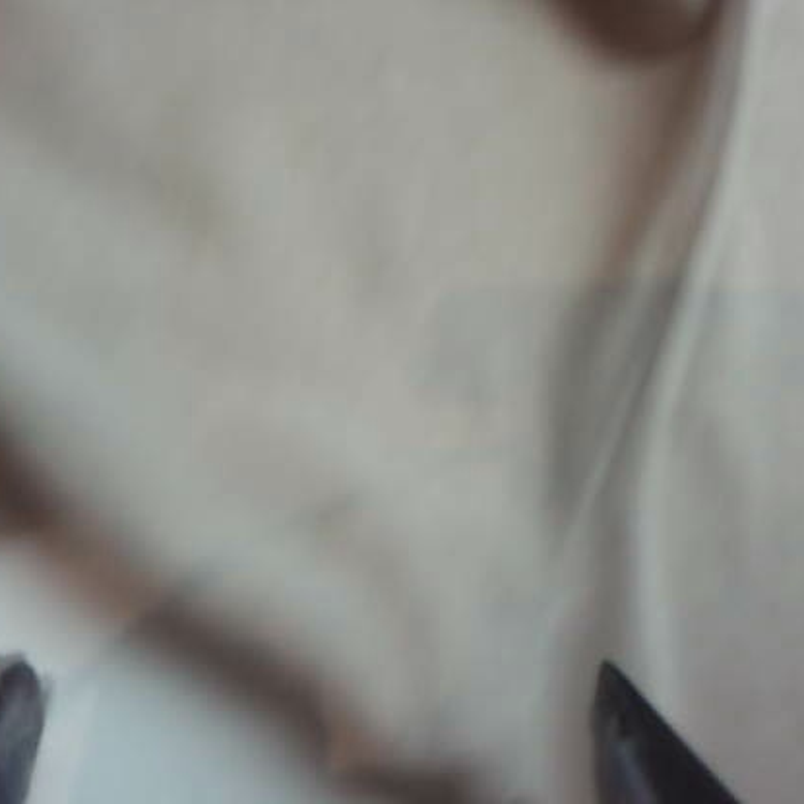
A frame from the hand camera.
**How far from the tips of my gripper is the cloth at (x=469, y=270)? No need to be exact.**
about 4in

